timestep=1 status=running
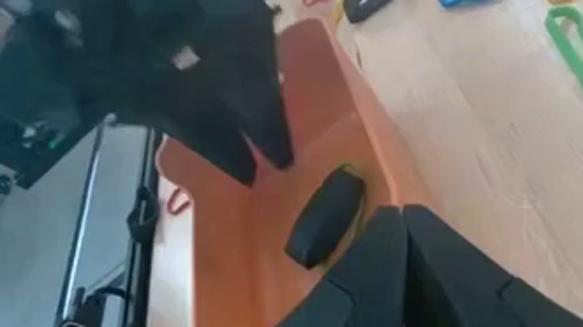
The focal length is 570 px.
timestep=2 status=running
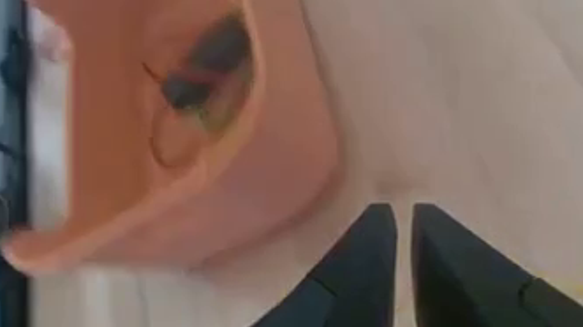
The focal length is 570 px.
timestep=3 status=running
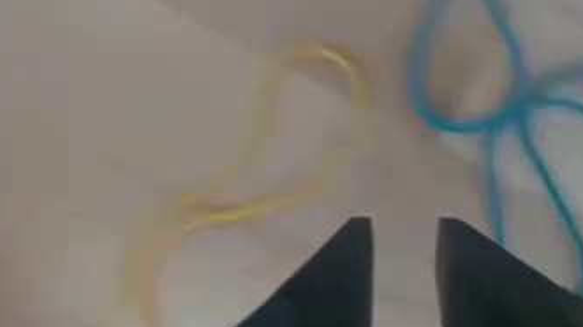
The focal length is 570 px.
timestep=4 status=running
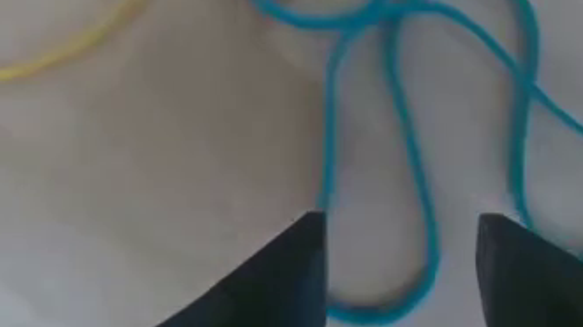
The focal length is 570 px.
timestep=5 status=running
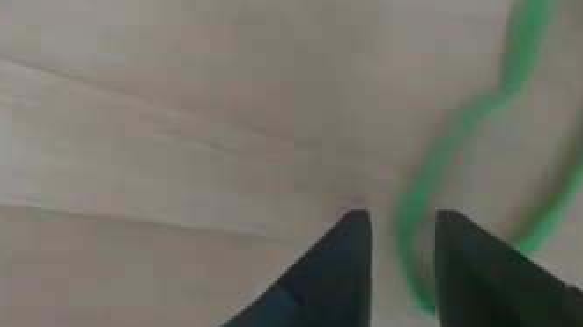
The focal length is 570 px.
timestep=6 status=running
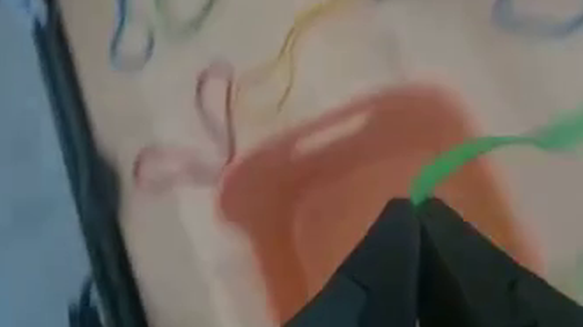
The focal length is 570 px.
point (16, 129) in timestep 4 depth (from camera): 4.5 inches
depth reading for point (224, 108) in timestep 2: 12.5 inches
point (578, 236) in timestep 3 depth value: 6.3 inches
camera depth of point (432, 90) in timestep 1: 13.9 inches
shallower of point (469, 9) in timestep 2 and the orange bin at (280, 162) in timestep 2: the orange bin at (280, 162) in timestep 2
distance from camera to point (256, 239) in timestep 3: 7.0 inches
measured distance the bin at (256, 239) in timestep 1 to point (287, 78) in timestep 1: 4.2 inches
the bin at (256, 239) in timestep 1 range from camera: 14.8 inches
